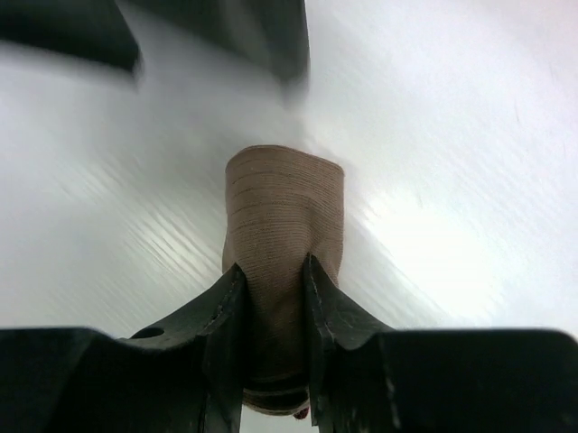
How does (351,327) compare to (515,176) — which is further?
(515,176)

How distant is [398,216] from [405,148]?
0.034 metres

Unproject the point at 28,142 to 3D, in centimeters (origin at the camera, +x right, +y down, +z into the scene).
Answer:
(-13.0, -3.8, 17.5)

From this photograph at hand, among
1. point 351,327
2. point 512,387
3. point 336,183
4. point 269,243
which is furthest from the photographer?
point 336,183

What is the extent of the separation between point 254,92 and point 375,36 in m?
0.065

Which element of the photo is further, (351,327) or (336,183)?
(336,183)

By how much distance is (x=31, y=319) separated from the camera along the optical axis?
0.579 feet

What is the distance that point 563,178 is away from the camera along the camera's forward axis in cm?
17.3

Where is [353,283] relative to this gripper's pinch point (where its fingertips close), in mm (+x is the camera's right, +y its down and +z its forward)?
(36, 12, 26)

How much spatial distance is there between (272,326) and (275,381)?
18 millimetres

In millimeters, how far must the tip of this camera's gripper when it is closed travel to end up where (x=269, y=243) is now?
23

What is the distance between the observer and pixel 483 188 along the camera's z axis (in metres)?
0.174

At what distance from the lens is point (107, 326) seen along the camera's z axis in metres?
0.176

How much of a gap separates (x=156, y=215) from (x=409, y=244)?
125mm

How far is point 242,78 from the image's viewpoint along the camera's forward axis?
0.570 ft

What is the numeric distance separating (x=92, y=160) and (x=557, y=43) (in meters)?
0.235

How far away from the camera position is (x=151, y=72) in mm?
174

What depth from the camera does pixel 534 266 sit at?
174 millimetres

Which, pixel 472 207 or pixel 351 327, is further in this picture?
pixel 472 207

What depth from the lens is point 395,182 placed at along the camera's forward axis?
0.571 ft

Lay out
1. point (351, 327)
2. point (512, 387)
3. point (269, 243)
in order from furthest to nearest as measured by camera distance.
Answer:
point (269, 243) > point (351, 327) > point (512, 387)

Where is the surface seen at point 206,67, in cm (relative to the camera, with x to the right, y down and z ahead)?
(-4.1, -7.4, 17.4)

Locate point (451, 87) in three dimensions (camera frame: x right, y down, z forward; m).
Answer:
(0.078, -0.065, 0.173)

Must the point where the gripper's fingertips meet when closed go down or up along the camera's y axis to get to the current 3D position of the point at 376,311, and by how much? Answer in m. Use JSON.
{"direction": "down", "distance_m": 0.026}

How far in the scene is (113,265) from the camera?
0.176m

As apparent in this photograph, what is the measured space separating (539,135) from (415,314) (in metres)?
0.107

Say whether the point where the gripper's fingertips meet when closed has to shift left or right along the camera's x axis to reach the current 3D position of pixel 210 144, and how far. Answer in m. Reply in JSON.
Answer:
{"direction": "left", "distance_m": 0.034}
